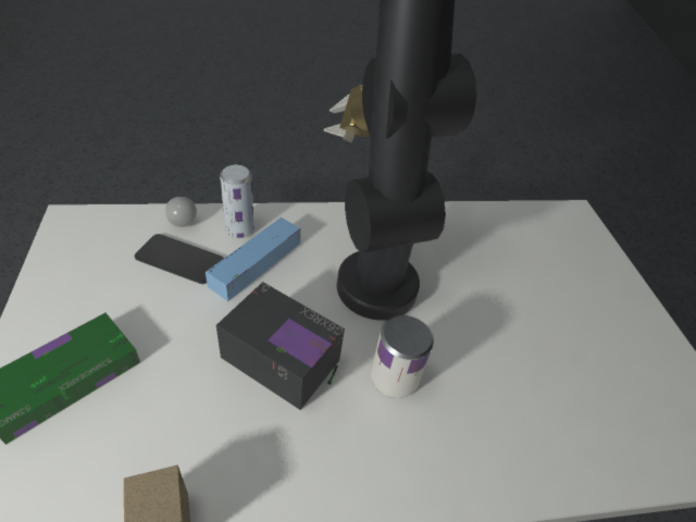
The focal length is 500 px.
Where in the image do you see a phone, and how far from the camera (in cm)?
[177, 258], 88.0 cm

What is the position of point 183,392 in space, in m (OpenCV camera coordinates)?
(-0.234, 0.186, 0.714)

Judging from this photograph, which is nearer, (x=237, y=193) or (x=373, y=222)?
(x=373, y=222)

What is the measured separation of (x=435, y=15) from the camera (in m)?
0.568

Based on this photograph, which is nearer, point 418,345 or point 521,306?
point 418,345

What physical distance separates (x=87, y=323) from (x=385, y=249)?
0.453m

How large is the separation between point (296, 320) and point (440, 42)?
0.409m

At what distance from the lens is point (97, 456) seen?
641 millimetres

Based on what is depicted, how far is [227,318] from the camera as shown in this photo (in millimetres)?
709

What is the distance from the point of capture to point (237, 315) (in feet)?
2.340

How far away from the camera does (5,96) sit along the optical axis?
2.330m

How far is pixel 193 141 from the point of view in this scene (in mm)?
2224

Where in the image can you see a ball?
[181,211]

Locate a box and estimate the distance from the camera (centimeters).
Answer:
(280, 344), 68.7 centimeters

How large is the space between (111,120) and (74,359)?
74.72 inches

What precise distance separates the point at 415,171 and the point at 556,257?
46.2 centimetres

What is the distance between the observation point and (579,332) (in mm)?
864

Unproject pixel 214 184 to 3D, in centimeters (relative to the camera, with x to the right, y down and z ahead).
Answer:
(-54.0, -31.0, 203.2)

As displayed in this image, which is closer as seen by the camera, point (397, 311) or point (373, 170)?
point (373, 170)

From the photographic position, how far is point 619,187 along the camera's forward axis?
7.568 ft
